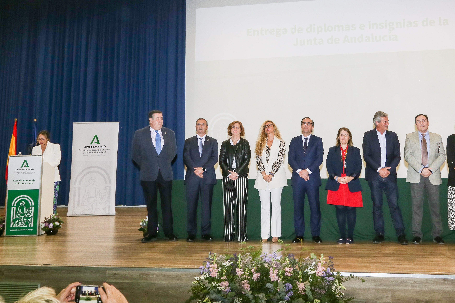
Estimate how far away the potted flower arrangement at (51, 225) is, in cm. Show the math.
Opposite edges: (58, 215), (45, 232)
Physical size ≈ 28.7 cm
Size in pixels = √((58 − 45)² + (232 − 215)²) = 21 px
Focal length ≈ 380 px
Depth = focal length × physical size / size in pixels = 380 × 28.7 / 21 = 519.3 cm
